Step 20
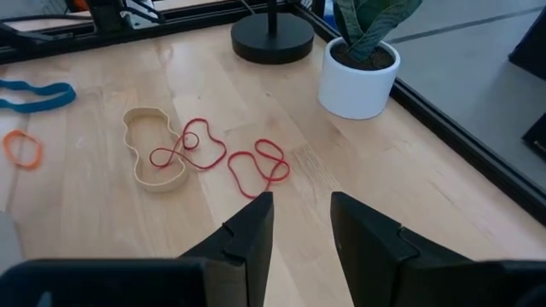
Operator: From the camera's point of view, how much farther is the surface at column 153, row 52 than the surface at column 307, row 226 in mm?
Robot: ~222 mm
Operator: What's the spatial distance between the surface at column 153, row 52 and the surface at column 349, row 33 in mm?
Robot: ~353 mm
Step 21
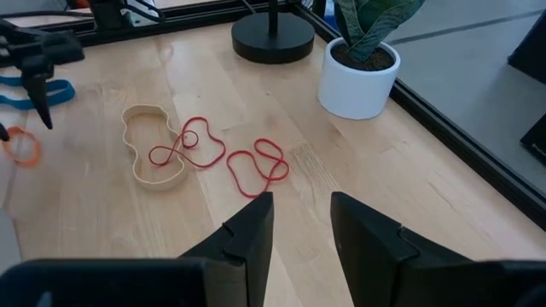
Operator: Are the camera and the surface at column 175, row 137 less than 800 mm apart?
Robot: Yes
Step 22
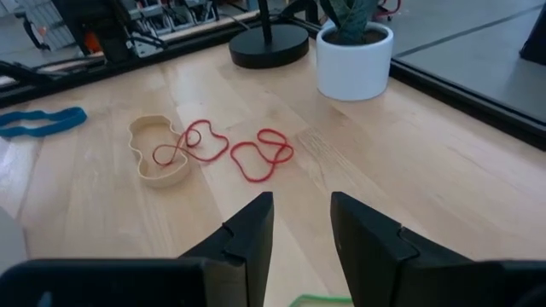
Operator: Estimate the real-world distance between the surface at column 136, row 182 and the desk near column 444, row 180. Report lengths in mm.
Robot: ~316 mm
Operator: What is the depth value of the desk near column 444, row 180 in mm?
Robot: ~255 mm
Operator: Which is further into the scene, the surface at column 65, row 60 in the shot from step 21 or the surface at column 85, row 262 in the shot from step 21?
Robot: The surface at column 65, row 60 in the shot from step 21
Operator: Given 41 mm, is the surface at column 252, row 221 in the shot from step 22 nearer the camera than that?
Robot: No
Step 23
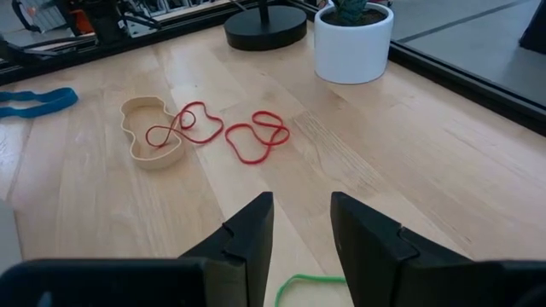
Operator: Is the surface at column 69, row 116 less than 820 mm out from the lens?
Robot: Yes
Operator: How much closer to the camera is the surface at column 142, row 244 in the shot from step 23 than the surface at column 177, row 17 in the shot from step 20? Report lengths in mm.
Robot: 334 mm
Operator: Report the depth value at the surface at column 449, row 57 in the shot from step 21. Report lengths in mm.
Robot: ~2126 mm
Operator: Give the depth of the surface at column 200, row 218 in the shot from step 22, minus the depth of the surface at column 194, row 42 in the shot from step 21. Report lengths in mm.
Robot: -259 mm
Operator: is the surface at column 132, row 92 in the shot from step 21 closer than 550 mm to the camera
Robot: Yes
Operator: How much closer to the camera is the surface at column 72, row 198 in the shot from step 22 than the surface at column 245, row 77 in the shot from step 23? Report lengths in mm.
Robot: 110 mm
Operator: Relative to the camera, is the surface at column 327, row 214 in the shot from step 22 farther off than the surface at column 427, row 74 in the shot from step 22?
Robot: No
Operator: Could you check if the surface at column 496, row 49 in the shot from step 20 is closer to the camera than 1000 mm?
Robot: No
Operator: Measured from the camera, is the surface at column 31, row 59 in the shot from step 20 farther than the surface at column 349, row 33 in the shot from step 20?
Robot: Yes
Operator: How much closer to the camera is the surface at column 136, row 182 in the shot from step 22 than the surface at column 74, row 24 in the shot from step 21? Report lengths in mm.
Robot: 203 mm
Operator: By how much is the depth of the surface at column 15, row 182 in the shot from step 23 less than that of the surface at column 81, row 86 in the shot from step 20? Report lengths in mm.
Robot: 129 mm
